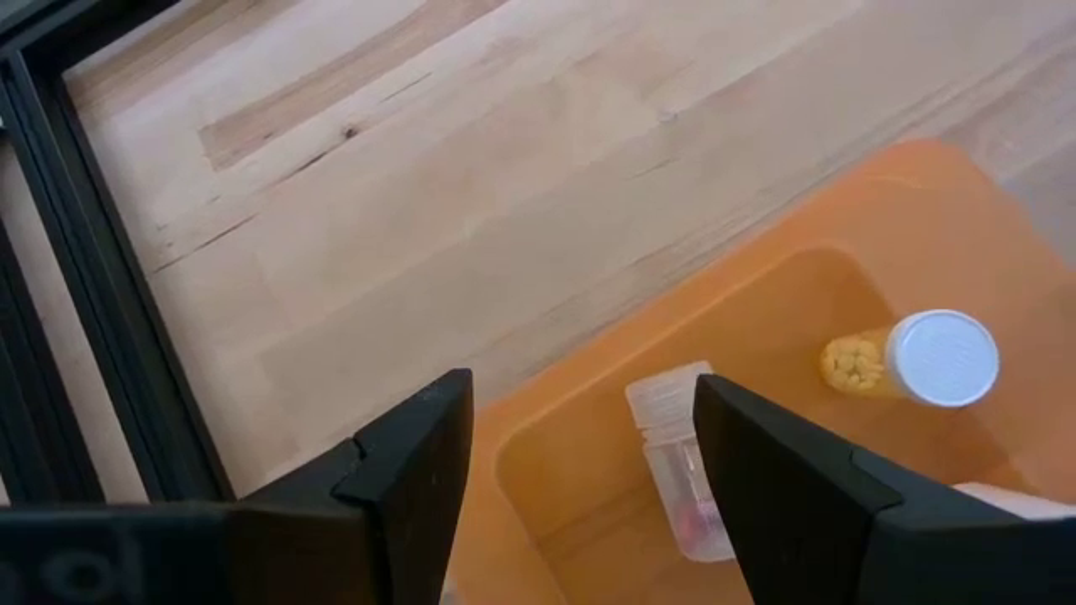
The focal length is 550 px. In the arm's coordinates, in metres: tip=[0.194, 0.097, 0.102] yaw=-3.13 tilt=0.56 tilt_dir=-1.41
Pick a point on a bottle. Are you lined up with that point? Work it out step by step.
Bottle: at (663, 394)
Going straight down, the gripper lands at: (594, 412)
Offset right in the image ≈ 0.025 m
Offset up in the image ≈ 0.007 m
Image right, in the arm's axes = (cos(yaw), sin(yaw)) = (cos(-3.13), sin(-3.13)) = (-1.000, -0.012)
Image up, in the arm's axes = (-sin(yaw), cos(yaw)) = (0.012, -1.000)
Move = offset right × image right + offset up × image up = 0.025 × (-1.000, -0.012) + 0.007 × (0.012, -1.000) = (-0.025, -0.007) m
Target = tip + move = (0.194, 0.097) + (-0.025, -0.007) = (0.169, 0.090) m
Distance to move = √((-0.025)² + (-0.007)²) = 0.026 m
Lined up (within 0.02 m)? 0.026 ≥ 0.02, so no
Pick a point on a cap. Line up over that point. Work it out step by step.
Cap: at (944, 360)
Going straight down, the gripper lands at: (594, 412)
Offset right in the image ≈ 0.096 m
Offset up in the image ≈ 0.013 m
Image right, in the arm's axes = (cos(yaw), sin(yaw)) = (cos(-3.13), sin(-3.13)) = (-1.000, -0.012)
Image up, in the arm's axes = (-sin(yaw), cos(yaw)) = (0.012, -1.000)
Move = offset right × image right + offset up × image up = 0.096 × (-1.000, -0.012) + 0.013 × (0.012, -1.000) = (-0.096, -0.014) m
Target = tip + move = (0.194, 0.097) + (-0.096, -0.014) = (0.098, 0.083) m
Distance to move = √((-0.096)² + (-0.014)²) = 0.097 m
Lined up before the move (within 0.02 m)? 0.097 ≥ 0.02, so no
